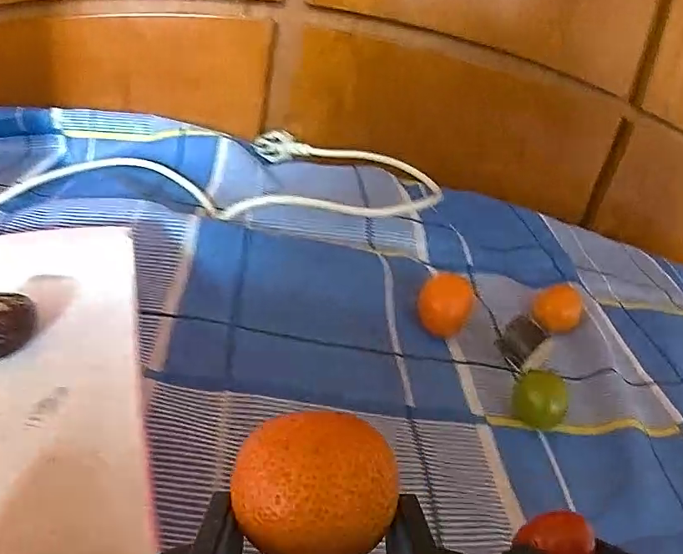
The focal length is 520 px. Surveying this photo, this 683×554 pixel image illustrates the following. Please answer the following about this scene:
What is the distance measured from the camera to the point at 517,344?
0.992ft

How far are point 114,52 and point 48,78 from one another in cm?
7.4

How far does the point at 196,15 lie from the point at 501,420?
425mm

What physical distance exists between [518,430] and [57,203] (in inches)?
13.27

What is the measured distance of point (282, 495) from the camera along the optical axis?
3.75 inches

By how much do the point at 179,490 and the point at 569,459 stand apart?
0.202m

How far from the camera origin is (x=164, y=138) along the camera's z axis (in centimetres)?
46.0

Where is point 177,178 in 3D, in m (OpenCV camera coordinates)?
(-0.138, -0.088, 0.420)

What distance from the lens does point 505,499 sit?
21.7 centimetres

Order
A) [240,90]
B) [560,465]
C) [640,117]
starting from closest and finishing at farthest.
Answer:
[560,465] → [240,90] → [640,117]

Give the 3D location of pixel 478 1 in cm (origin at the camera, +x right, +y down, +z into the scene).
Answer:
(13.4, -27.7, 44.2)

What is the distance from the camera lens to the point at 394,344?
299 millimetres

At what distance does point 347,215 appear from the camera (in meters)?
0.403

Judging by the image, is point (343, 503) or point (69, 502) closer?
point (343, 503)

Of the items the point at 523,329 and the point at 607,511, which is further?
the point at 523,329

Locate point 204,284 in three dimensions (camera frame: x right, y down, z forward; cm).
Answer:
(-8.2, 0.3, 30.4)

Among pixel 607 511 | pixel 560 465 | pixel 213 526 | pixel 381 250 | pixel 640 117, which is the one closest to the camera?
pixel 213 526

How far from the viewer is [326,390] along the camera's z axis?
10.01 inches

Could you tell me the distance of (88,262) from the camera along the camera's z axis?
27.6 centimetres

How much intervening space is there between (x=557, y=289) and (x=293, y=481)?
1.033 ft

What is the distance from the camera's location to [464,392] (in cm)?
27.9

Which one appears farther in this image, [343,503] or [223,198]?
[223,198]
